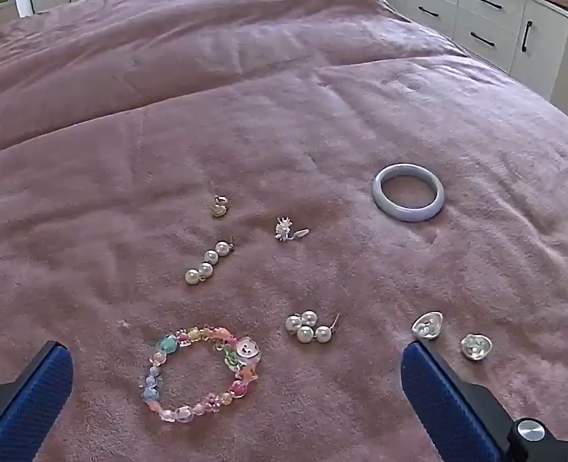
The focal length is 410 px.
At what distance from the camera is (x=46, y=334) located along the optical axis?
0.265m

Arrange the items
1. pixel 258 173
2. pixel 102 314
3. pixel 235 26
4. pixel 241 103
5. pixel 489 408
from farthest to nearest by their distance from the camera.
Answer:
pixel 235 26
pixel 241 103
pixel 258 173
pixel 102 314
pixel 489 408

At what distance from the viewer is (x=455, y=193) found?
14.96 inches

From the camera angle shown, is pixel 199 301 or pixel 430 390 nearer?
pixel 430 390

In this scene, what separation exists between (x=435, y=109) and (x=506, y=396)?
1.215 feet

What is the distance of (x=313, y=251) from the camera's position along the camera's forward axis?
33.3 centimetres

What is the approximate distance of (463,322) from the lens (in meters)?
0.285

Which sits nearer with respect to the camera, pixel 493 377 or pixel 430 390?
pixel 430 390

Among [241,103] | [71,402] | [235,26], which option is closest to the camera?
[71,402]

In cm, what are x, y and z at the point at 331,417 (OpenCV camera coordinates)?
(3.3, 11.7, 23.7)

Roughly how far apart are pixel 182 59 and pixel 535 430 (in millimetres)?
624

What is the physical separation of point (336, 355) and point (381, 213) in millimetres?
153

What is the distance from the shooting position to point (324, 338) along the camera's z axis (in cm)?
27.5

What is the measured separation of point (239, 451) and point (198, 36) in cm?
62.7

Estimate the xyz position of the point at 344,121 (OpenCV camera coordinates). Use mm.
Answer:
(75, -131, 473)

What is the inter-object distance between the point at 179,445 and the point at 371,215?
252 millimetres

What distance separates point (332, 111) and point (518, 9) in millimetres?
1298

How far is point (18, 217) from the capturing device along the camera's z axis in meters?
0.361

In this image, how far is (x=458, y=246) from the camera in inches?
13.10

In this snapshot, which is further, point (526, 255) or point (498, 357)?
point (526, 255)

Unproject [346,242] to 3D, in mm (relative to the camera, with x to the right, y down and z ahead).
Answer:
(52, 10, 338)

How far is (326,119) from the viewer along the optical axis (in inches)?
18.68

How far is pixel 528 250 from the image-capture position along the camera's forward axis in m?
0.322
